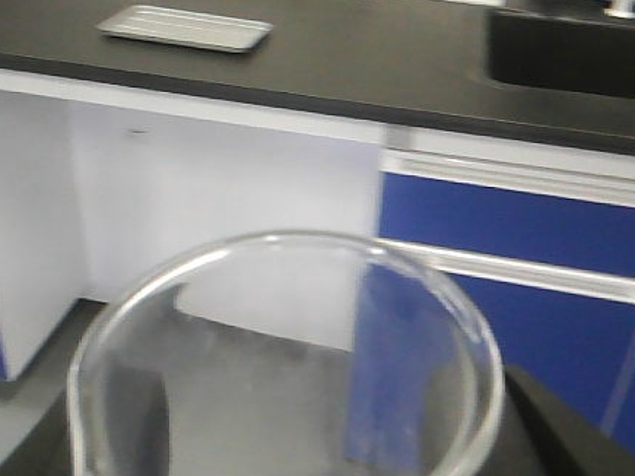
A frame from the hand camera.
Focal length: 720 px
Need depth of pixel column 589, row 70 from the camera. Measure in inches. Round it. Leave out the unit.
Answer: 54
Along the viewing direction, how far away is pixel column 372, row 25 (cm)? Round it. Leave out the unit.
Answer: 125
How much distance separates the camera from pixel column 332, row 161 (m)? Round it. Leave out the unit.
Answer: 1.39
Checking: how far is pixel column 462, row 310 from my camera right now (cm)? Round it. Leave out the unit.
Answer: 11
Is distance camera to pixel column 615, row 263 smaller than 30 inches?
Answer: No
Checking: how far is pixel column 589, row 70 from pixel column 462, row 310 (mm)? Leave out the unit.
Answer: 1401
